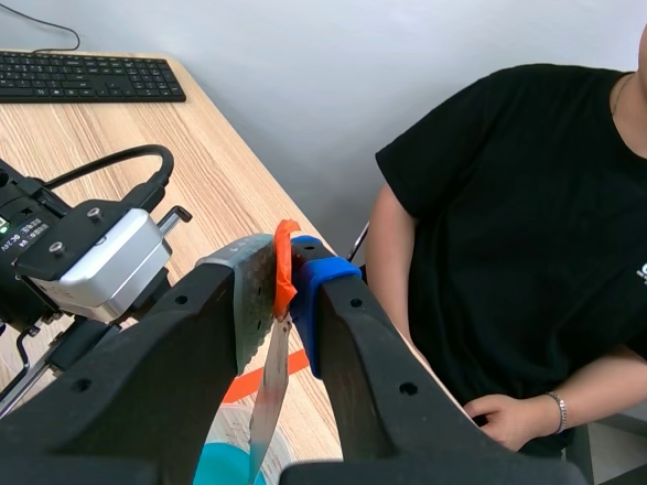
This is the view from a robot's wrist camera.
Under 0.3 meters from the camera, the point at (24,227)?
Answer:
yes
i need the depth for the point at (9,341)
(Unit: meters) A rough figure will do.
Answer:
Depth: 0.37 meters.
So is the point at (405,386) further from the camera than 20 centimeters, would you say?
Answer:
no
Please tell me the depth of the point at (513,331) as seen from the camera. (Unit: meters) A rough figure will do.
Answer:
The depth is 0.64 meters.
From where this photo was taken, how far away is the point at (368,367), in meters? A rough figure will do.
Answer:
Approximately 0.07 meters.
